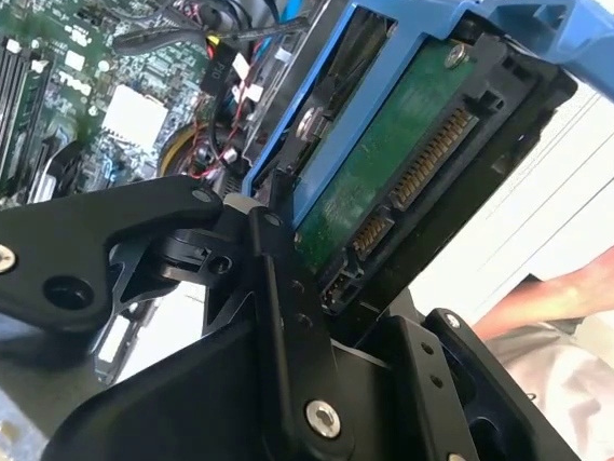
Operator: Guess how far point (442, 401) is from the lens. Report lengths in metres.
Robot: 0.084 m.
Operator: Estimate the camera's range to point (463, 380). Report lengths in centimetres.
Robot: 10.9 cm.
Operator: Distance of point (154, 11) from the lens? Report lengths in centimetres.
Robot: 32.4 cm.
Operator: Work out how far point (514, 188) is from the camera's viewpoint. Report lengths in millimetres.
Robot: 428 mm.
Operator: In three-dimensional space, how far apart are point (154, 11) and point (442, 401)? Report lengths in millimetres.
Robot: 346 mm.
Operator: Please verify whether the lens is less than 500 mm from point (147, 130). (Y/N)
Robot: Y.
